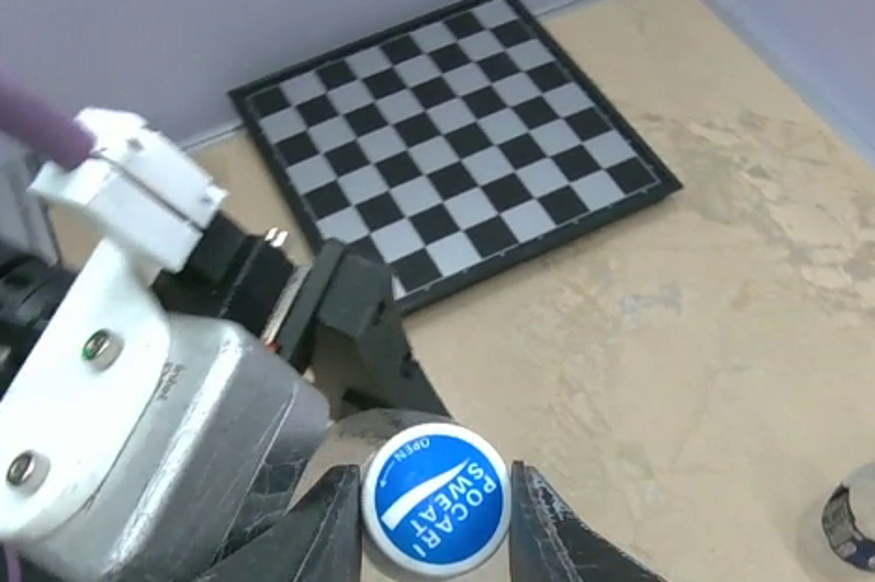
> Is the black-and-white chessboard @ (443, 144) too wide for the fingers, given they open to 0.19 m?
yes
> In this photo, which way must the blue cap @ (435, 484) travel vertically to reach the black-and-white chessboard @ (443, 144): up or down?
up
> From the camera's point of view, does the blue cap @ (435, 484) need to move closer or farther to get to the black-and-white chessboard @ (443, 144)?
farther
